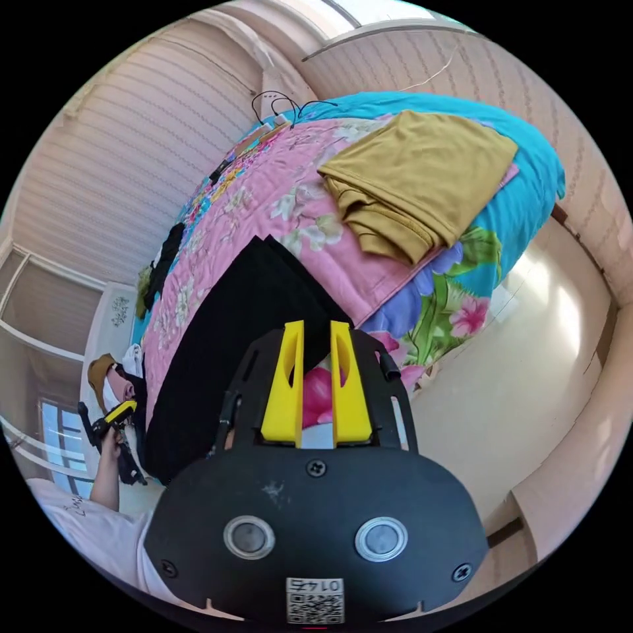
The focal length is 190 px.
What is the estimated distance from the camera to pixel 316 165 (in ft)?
1.909

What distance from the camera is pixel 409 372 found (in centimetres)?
43.6

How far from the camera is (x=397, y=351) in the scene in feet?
1.337

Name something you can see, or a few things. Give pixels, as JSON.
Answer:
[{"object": "folded mustard garment", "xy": [415, 179]}]
